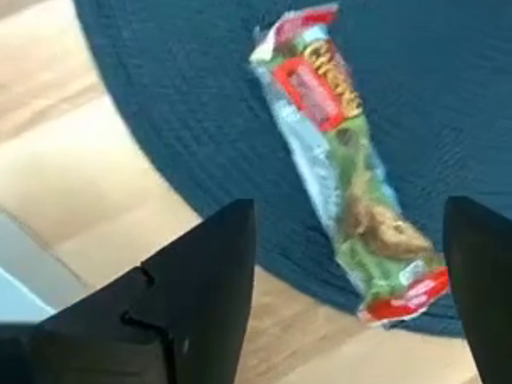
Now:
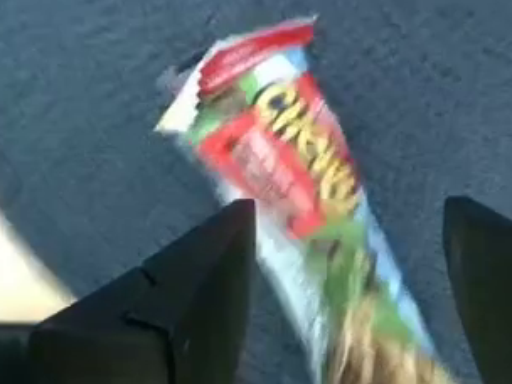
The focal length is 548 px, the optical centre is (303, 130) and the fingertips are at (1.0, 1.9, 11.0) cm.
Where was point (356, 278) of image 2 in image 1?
[360, 157]
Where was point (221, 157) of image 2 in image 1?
[285, 80]
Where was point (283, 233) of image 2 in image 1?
[319, 128]
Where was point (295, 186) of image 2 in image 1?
[327, 100]
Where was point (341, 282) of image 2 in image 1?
[352, 159]
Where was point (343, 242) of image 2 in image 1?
[354, 131]
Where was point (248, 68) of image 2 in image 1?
[300, 32]
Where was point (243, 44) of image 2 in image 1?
[297, 18]
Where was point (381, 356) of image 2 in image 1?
[372, 212]
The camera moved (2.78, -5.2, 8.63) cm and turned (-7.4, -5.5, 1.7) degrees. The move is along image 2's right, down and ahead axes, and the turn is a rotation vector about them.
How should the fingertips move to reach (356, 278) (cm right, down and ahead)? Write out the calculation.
In image 1: (360, 157)
Lens distortion: small
Corrected for the turn = (360, 157) rotated by (7.4, 5.5, -1.7) degrees = (414, 83)
Disparity in y = 83 - 278 = -195 px
Pixels from centre = 83 - 130 = -47 px
Depth = (focal length * move down - pixels from centre * move ahead) / disparity = (548 * (-5.2) - (-47) * 8.63) / (-195) = (-2849.6 - (-405.61)) / (-195) = -2443.99 / (-195) = 12.5 cm
Right of the camera = (x - centre x) * depth / focal length = (356 - 303) * 12.5 / 548 = 1.2 cm
Down from the camera = (y - centre y) * depth / focal length = (278 - 130) * 12.5 / 548 = 3.4 cm
Offset = (right, down, depth) - fingertips = (1.2, 3.4, 12.5) - (1.0, 1.9, 11.0) = (0.2, 1.5, 1.5) cm
Between the fingers? no
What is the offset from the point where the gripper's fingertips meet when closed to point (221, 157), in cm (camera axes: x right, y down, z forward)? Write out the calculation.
In image 1: (285, 80)
Lens distortion: small
Corrected for the turn = (285, 80) rotated by (7.4, 5.5, -1.7) degrees = (335, 7)
Disparity in y = 7 - 157 = -150 px
Pixels from centre = 7 - 130 = -123 px
Depth = (focal length * move down - pixels from centre * move ahead) / disparity = (548 * (-5.2) - (-123) * 8.63) / (-150) = (-2849.6 - (-1061.49)) / (-150) = -1788.11 / (-150) = 11.9 cm
Right of the camera = (x - centre x) * depth / focal length = (221 - 303) * 11.9 / 548 = -1.8 cm
Down from the camera = (y - centre y) * depth / focal length = (157 - 130) * 11.9 / 548 = 0.6 cm
Offset = (right, down, depth) - fingertips = (-1.8, 0.6, 11.9) - (1.0, 1.9, 11.0) = (-2.8, -1.3, 0.9) cm
Between the fingers? maybe
